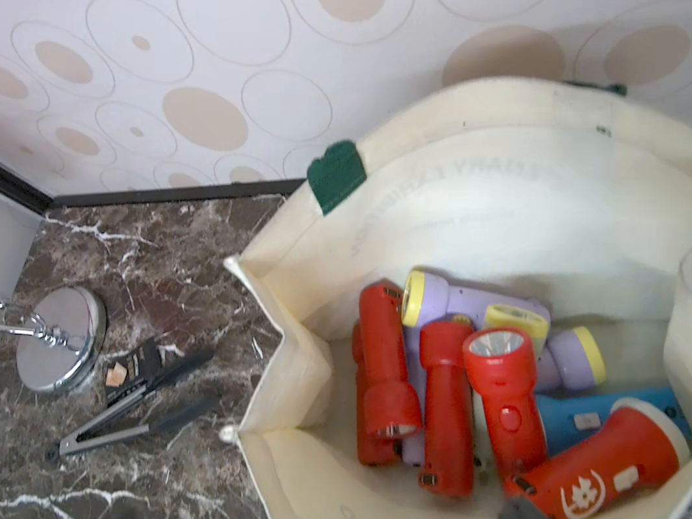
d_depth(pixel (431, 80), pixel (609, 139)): 17.6cm.
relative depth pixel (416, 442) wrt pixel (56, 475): -16.3cm.
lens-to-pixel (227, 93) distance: 48.8cm.
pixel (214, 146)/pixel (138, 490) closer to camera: Pixel (138, 490).
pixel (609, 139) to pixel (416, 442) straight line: 24.3cm.
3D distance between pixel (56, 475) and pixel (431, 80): 61.4cm.
